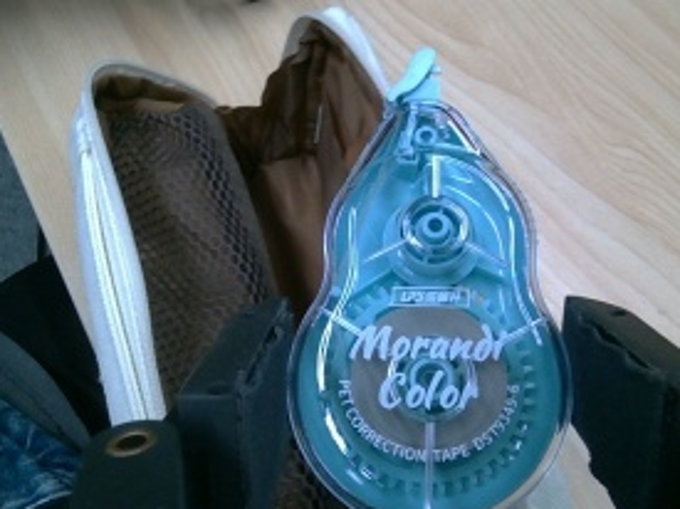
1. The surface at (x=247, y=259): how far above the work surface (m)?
0.058 m.
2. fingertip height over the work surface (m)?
0.127 m.
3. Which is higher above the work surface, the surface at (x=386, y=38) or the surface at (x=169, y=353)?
The surface at (x=169, y=353).
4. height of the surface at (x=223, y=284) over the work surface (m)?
0.062 m.
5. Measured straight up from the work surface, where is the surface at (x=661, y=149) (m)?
0.000 m.
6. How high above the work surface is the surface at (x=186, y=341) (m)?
0.070 m.
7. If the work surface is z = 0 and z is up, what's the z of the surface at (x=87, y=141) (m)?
0.097 m.
